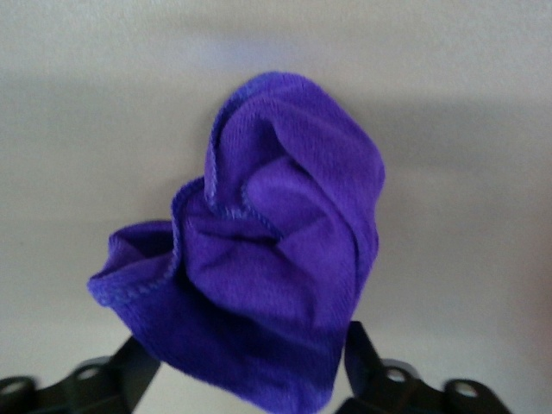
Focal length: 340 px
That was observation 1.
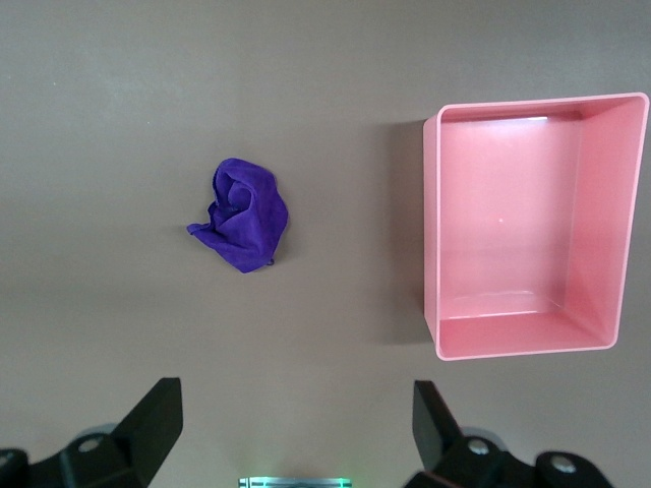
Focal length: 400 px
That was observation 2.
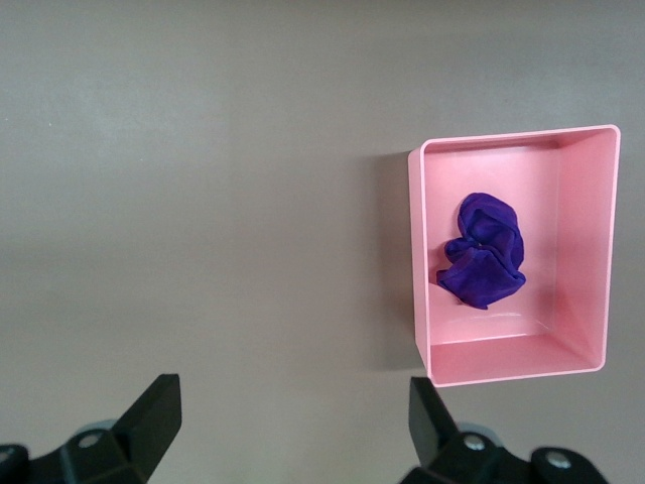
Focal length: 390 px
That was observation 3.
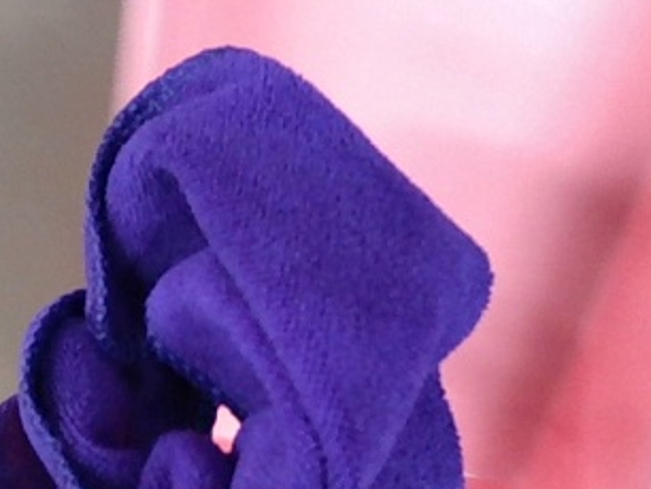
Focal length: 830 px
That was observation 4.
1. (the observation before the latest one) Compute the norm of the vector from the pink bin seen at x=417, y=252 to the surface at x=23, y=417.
66.1 centimetres
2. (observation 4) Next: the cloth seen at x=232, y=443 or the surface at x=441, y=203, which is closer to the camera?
the cloth seen at x=232, y=443
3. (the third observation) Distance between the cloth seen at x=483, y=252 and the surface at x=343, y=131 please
25.1 centimetres
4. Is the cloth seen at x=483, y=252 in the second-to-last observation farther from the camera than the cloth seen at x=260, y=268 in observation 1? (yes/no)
yes
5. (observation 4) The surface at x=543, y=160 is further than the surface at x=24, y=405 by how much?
23.9 centimetres
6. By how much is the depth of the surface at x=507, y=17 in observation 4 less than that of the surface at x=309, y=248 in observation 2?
21.4 centimetres
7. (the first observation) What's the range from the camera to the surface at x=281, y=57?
14.2 centimetres
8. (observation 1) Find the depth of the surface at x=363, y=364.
11.6 centimetres
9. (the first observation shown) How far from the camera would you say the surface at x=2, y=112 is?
15.2 centimetres
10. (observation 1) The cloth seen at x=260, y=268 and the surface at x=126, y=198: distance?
8.4 centimetres
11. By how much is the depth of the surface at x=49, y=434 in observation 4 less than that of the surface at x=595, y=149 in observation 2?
37.7 centimetres
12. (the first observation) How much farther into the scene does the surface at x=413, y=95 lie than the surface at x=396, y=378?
4.4 centimetres
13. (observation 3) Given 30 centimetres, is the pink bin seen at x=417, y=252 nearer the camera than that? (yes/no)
no
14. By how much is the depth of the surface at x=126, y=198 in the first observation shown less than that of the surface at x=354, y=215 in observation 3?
39.6 centimetres
